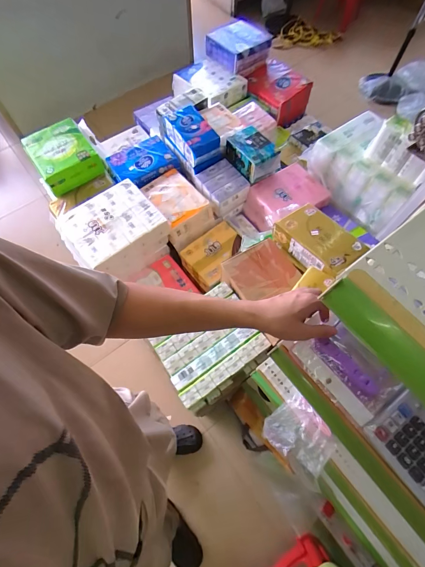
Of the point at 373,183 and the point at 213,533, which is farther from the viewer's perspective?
the point at 213,533

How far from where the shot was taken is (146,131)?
181.9 cm

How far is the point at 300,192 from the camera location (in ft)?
4.41

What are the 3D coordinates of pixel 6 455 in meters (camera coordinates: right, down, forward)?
(-0.143, 0.119, 0.202)

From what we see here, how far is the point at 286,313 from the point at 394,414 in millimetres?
219

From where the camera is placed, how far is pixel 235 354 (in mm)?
924

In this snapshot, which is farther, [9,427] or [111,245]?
[111,245]

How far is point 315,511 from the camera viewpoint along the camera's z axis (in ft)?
3.73

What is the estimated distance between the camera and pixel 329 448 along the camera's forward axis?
0.60m

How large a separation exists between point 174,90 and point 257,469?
2.15 meters

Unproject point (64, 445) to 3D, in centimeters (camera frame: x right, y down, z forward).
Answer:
(-13.1, 14.3, 25.6)

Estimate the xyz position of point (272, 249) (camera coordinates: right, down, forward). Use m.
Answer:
(0.218, -0.123, 1.062)

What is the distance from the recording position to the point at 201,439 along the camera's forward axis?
4.589 ft

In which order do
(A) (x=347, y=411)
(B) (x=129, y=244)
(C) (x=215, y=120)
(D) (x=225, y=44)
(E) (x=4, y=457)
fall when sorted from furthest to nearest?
1. (D) (x=225, y=44)
2. (C) (x=215, y=120)
3. (B) (x=129, y=244)
4. (A) (x=347, y=411)
5. (E) (x=4, y=457)

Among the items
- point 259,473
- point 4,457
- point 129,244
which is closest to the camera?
point 4,457

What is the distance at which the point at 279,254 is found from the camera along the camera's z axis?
1.07 meters

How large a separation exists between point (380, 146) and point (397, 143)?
2.86 inches

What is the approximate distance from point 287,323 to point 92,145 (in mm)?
1550

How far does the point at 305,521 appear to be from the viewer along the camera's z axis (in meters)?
1.15

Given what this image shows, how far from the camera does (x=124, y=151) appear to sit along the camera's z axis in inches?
57.32

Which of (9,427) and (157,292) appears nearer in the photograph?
(9,427)

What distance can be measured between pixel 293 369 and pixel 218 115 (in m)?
1.37

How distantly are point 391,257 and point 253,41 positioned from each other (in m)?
2.08
